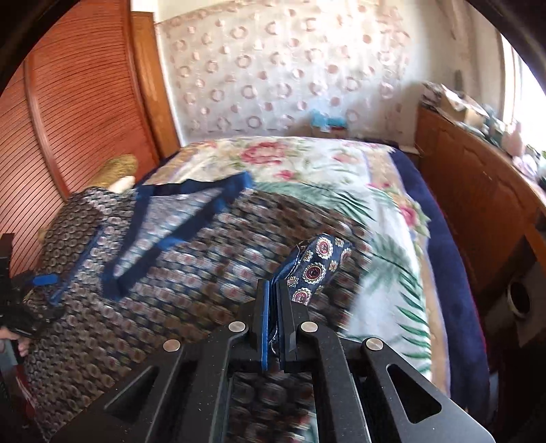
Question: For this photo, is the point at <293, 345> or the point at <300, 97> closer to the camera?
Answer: point at <293, 345>

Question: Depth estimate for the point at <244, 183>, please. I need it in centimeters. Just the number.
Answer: 31.3

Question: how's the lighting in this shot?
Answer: Bright daylight, with the window area at the right edge washed out.

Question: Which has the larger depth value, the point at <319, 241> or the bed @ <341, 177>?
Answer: bed @ <341, 177>

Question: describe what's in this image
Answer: A bedroom with a bed covered in a floral sheet and a large dark patterned cloth with blue trim, a patterned curtain behind it, and black gripper parts at the bottom of the frame.

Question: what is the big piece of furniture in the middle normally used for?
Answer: sleeping or resting

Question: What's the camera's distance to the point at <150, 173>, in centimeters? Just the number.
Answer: 106.0

